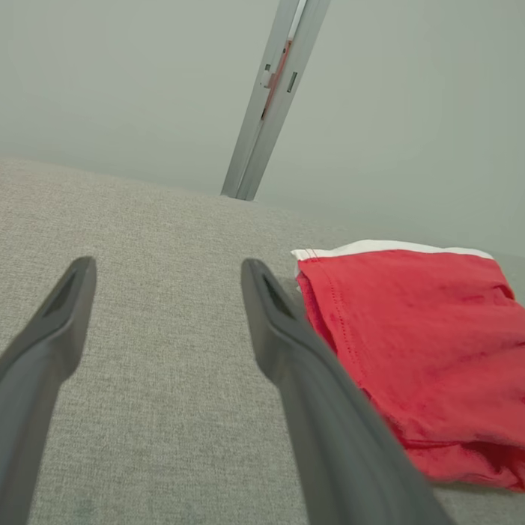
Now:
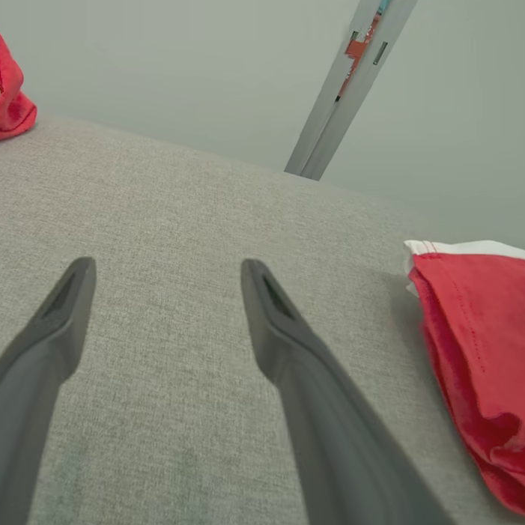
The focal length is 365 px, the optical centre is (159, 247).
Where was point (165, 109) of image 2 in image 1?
[103, 143]
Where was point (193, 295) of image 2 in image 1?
[114, 312]
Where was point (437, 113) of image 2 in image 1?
[345, 132]
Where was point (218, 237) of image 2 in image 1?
[140, 258]
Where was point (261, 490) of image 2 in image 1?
[169, 474]
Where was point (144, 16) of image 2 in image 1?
[74, 60]
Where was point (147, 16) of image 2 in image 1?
[78, 59]
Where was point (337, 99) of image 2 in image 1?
[259, 127]
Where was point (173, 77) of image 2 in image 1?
[107, 113]
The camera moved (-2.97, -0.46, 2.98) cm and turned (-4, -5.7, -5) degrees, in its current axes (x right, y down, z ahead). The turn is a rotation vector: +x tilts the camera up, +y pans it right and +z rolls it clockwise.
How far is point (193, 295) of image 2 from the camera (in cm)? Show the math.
Same point in image 1: (114, 312)
Lens distortion: small
With the camera's turn undone = (114, 312) rotated by (4, 5.7, 5) degrees = (146, 283)
Disparity in x = 146 − 193 = -47 px
Pixels from centre = 146 − 159 = -13 px
Depth = (focal length × move right − pixels from centre × move ahead) / disparity = (365 × (-2.97) − (-13) × 2.98) / (-47) = (-1084.05 − (-38.74)) / (-47) = -1045.31 / (-47) = 22.2 cm
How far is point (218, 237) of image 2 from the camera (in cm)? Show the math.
Same point in image 1: (140, 258)
Lens distortion: small
With the camera's turn undone = (140, 258) rotated by (4, 5.7, 5) degrees = (177, 232)
Disparity in x = 177 − 218 = -41 px
Pixels from centre = 177 − 159 = 18 px
Depth = (focal length × move right − pixels from centre × move ahead) / disparity = (365 × (-2.97) − 18 × 2.98) / (-41) = (-1084.05 − 53.64) / (-41) = -1137.69 / (-41) = 27.7 cm
